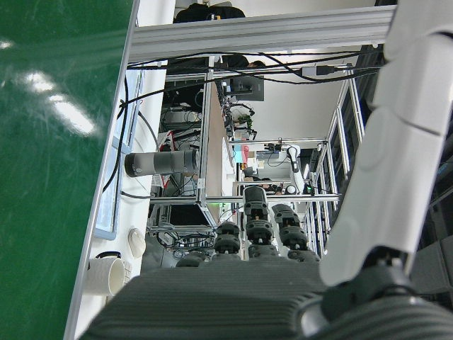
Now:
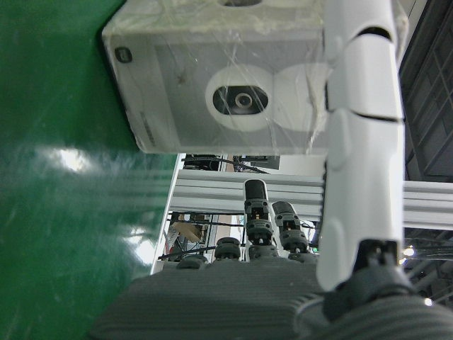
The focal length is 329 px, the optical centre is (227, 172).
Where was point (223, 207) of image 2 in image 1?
[183, 48]
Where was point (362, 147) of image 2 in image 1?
moved
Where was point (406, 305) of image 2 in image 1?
on the gripper
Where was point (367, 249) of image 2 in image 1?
on the gripper
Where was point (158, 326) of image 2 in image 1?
on the gripper
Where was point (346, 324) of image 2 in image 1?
on the gripper
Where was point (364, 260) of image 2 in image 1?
on the gripper
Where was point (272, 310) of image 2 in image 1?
on the gripper
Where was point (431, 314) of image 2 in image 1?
on the gripper
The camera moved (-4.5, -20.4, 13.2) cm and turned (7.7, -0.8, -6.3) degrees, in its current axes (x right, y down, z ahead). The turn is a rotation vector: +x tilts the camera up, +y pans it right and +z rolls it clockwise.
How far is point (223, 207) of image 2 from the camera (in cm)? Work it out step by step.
In image 1: (183, 48)
Lens distortion: small
Without the rotation = (183, 48) rotated by (-7.7, 0.8, 6.3) degrees = (200, 93)
Shift in y = 93 − 207 = -114 px
Pixels from centre = 93 − 172 = -79 px
Depth = (focal length × move down − pixels from centre × move ahead) / shift = (329 × (-20.4) − (-79) × 13.2) / (-114) = (-6711.6 − (-1042.8)) / (-114) = -5668.8 / (-114) = 49.7 cm
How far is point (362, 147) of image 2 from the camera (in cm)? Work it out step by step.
In image 1: it moved, so can't triangulate
Depth by eye ≈ 7.2 cm
